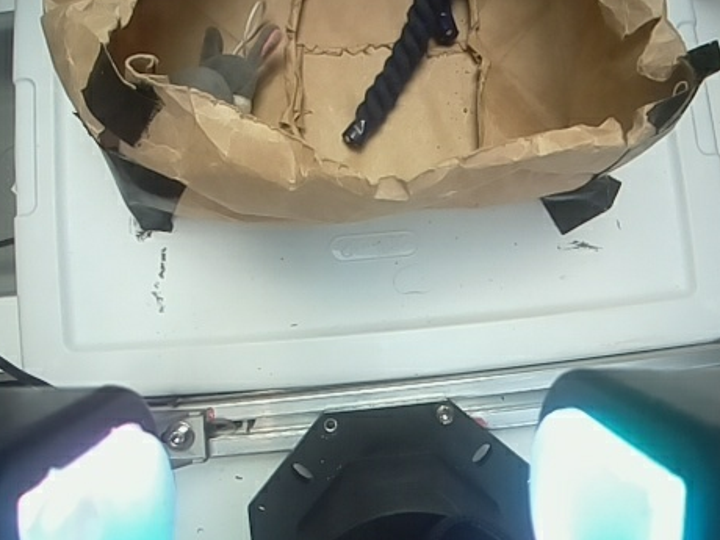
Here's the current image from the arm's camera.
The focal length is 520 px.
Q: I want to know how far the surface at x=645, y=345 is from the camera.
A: 29.9 cm
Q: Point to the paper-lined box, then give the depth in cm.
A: x=324, y=176, 16.3 cm
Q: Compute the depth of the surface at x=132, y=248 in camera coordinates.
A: 29.0 cm
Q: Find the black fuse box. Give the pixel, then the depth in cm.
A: black fuse box not found
